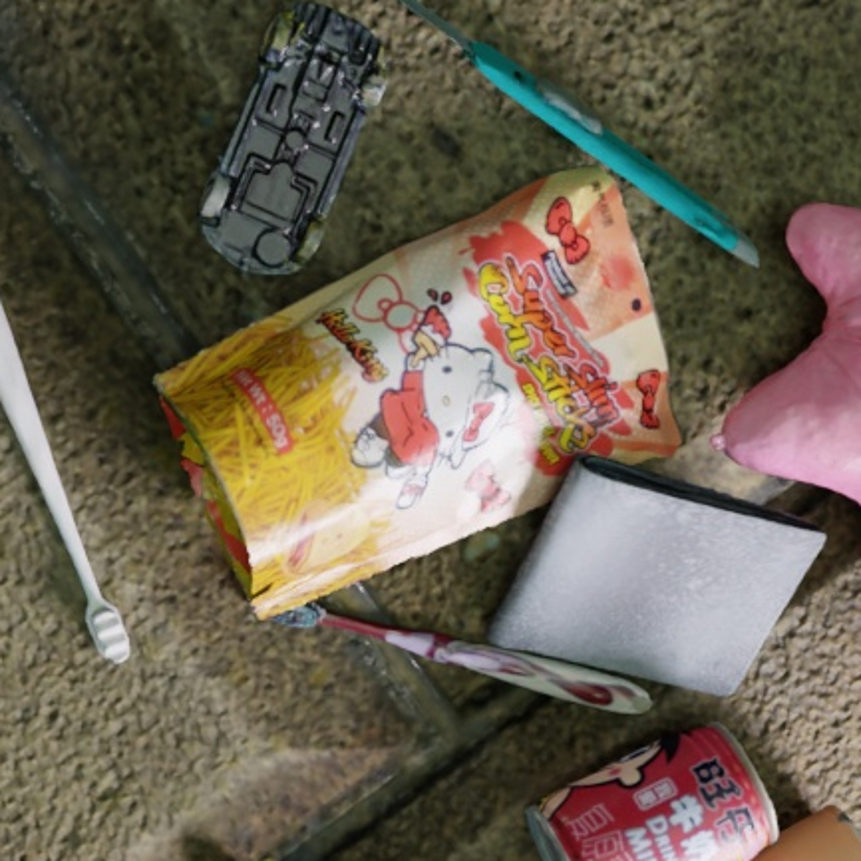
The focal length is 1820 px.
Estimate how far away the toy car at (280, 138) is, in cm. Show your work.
Edge pixels: (345, 15), (242, 272)
Physical size ≈ 10.8 cm
Apparent size = √((345 - 242)² + (272 - 15)²) = 277 px
Depth = focal length · physical size / apparent size = 1820 · 10.8 / 277 = 71.0 cm
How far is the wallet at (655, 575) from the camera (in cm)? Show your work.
Edge pixels: (531, 543), (780, 618)
Physical size ≈ 11.1 cm
Apparent size = √((780 - 531)² + (618 - 543)²) = 260 px
Depth = focal length · physical size / apparent size = 1820 · 11.1 / 260 = 77.7 cm
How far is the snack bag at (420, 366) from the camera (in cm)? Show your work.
Edge pixels: (190, 486), (651, 292)
Physical size ≈ 20.3 cm
Apparent size = √((651 - 190)² + (486 - 292)²) = 500 px
Depth = focal length · physical size / apparent size = 1820 · 20.3 / 500 = 73.9 cm
